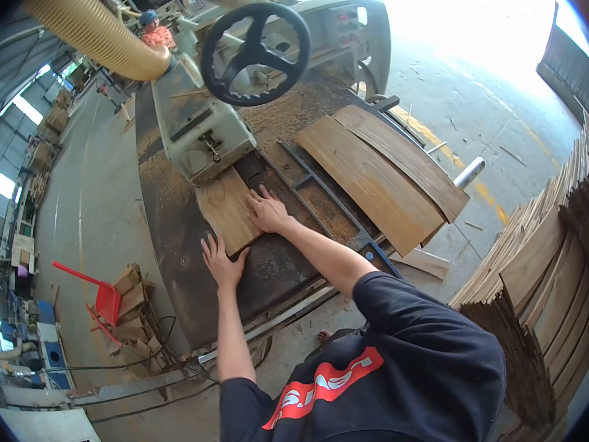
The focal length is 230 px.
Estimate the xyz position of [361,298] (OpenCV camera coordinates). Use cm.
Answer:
(10.1, 11.4, 31.2)

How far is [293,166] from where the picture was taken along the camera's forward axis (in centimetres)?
69.7

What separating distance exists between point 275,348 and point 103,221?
8.127 ft

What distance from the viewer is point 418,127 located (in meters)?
1.62

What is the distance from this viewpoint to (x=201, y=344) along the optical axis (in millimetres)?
625

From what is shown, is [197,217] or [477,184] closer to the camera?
[197,217]

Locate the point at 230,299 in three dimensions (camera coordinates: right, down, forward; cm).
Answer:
(-15.6, 19.3, 51.4)

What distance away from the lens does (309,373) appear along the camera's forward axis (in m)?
0.33

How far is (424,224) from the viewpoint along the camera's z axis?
20.31 inches

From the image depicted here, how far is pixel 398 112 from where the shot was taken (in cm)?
172.9

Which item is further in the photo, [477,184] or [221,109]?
[477,184]

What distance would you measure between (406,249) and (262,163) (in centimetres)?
53.4

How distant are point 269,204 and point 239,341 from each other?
0.36m

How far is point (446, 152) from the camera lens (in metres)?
1.50

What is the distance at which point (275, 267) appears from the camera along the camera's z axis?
0.62 m

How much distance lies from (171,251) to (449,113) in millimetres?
2400

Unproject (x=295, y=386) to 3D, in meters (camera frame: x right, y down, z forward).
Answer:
(0.003, 0.270, 0.298)

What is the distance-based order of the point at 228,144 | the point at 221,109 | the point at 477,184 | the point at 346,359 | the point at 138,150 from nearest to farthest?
the point at 346,359, the point at 221,109, the point at 228,144, the point at 138,150, the point at 477,184

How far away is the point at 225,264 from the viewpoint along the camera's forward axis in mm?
577

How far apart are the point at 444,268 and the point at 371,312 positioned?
53.28 inches

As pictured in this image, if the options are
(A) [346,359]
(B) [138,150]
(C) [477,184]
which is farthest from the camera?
(C) [477,184]

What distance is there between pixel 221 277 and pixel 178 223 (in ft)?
1.07
